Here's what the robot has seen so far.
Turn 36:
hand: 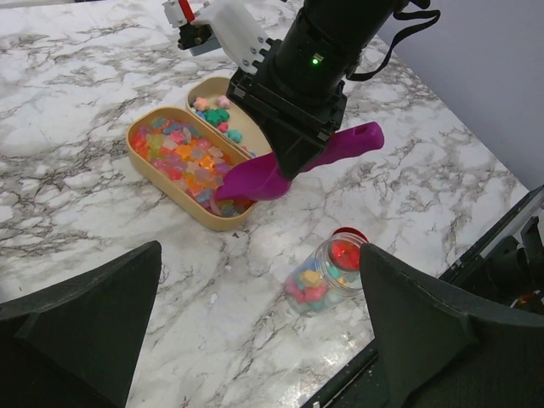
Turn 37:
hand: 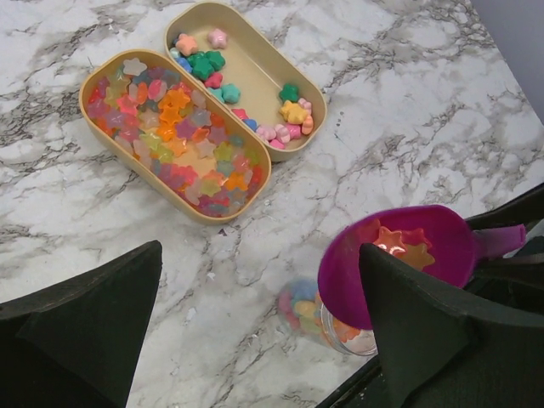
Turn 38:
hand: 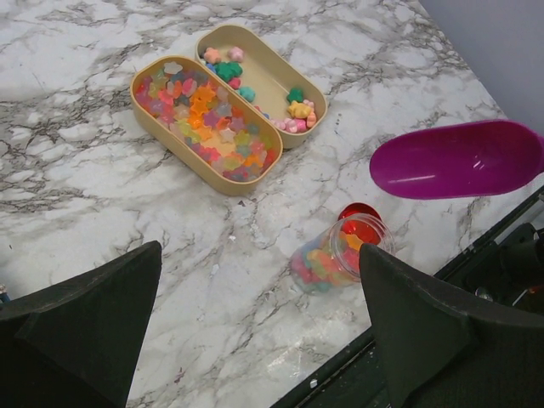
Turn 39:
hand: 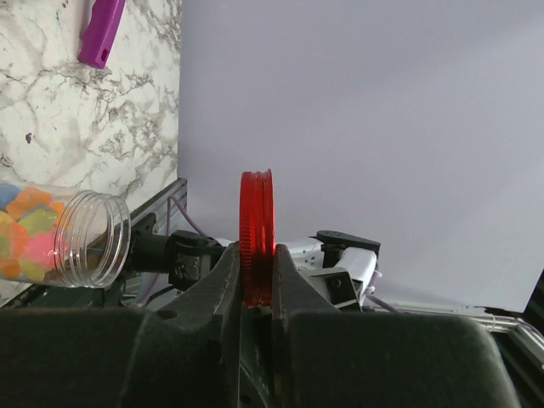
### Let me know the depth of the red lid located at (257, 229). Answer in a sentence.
The red lid located at (257, 229) sits 12.6 centimeters from the camera.

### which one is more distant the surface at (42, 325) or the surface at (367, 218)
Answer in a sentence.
Ranking the surface at (42, 325) and the surface at (367, 218) by depth, the farther comes out as the surface at (367, 218).

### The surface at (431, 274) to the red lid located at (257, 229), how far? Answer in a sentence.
From the surface at (431, 274) to the red lid located at (257, 229) it is 87.0 centimeters.

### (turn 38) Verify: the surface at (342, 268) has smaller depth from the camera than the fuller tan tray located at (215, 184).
Yes.

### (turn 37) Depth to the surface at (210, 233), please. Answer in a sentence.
The distance between the camera and the surface at (210, 233) comes out to 35.2 centimeters.

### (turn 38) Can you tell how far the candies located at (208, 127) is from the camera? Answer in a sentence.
Measured from the camera, the candies located at (208, 127) are 42.3 centimeters away.

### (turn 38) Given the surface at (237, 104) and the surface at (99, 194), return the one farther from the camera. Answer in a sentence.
Comparing the surface at (99, 194) and the surface at (237, 104), the more distant object is the surface at (237, 104).

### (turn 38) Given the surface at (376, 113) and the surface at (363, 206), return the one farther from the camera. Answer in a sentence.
Comparing the surface at (363, 206) and the surface at (376, 113), the more distant object is the surface at (376, 113).

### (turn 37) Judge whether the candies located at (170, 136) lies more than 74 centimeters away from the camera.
No.

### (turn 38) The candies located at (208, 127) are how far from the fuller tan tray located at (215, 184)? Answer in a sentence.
The fuller tan tray located at (215, 184) and the candies located at (208, 127) are 8.3 centimeters apart.

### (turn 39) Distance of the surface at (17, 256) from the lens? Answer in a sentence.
The surface at (17, 256) lies at roughly 19.2 centimeters from the camera.

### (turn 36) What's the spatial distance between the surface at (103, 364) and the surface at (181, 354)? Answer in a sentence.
distance from the surface at (103, 364) to the surface at (181, 354) is roughly 28.5 centimeters

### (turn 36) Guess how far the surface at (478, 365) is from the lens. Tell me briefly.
The surface at (478, 365) sits 6.3 centimeters from the camera.

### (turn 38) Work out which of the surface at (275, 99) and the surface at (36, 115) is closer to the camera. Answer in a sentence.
Measured from the camera, the closer of the surface at (275, 99) and the surface at (36, 115) is the surface at (36, 115).

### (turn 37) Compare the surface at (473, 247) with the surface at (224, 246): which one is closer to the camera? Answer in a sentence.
Comparing how far the surface at (473, 247) and the surface at (224, 246) are from the camera, the nearer is the surface at (473, 247).

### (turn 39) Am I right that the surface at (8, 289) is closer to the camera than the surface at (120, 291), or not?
Yes.

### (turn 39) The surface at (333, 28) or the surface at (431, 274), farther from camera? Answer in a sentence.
Ranking the surface at (333, 28) and the surface at (431, 274) by depth, the farther comes out as the surface at (431, 274).

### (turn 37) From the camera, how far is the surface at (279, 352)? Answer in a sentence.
The distance between the camera and the surface at (279, 352) comes out to 34.9 centimeters.

